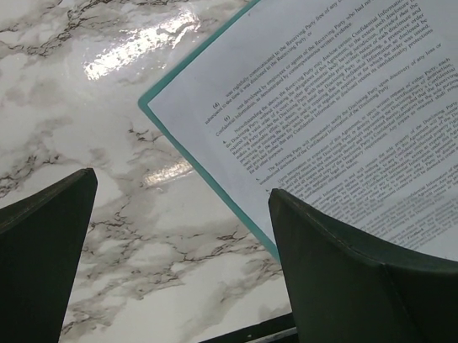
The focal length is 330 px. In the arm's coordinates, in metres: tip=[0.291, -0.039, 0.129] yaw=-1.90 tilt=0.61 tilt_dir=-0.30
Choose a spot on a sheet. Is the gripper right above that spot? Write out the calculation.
Sheet: at (332, 91)
Going straight down, the gripper lands at: (185, 139)
Error right in the picture ≈ 0.109 m
Error up in the picture ≈ 0.037 m
Picture right, in the arm's axes = (cos(yaw), sin(yaw)) = (cos(-1.90), sin(-1.90)) = (-0.323, -0.946)
Picture up, in the arm's axes = (-sin(yaw), cos(yaw)) = (0.946, -0.323)
Move = error right × picture right + error up × picture up = 0.109 × (-0.323, -0.946) + 0.037 × (0.946, -0.323) = (0.000, -0.115) m
Target = tip + move = (0.291, -0.039) + (0.000, -0.115) = (0.291, -0.154) m
Distance to move = √(0.000² + (-0.115)²) = 0.115 m
Lined up (within 0.02 m)? 0.115 ≥ 0.02, so no
